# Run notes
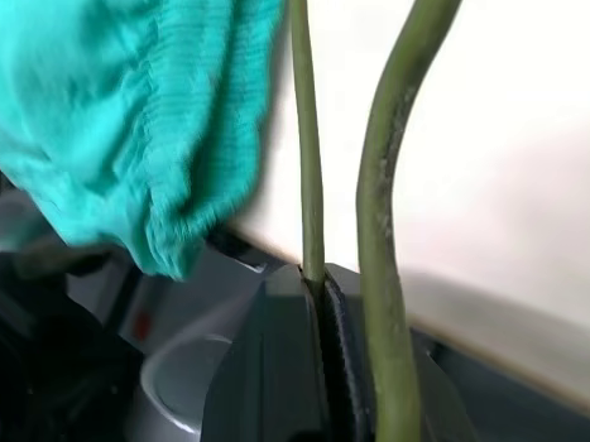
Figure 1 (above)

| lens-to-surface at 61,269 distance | 0.43 meters. |
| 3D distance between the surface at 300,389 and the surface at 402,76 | 0.04 meters. |
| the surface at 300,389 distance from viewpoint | 0.06 meters. |
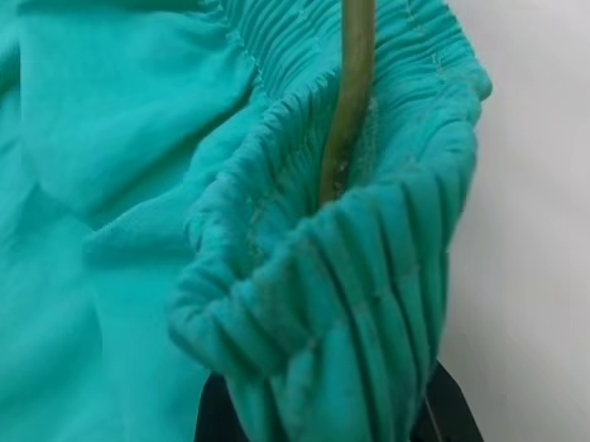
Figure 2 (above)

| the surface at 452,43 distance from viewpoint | 0.09 meters. |
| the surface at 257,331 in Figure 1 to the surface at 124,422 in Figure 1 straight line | 0.29 meters. |
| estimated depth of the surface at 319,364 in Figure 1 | 0.07 meters. |
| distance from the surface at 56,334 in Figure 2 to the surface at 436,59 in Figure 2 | 0.11 meters. |
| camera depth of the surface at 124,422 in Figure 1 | 0.31 meters. |
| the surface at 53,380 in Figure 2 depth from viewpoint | 0.12 meters. |
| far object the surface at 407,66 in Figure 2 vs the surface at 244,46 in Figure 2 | The surface at 244,46 in Figure 2. |
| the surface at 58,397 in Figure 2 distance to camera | 0.12 meters. |
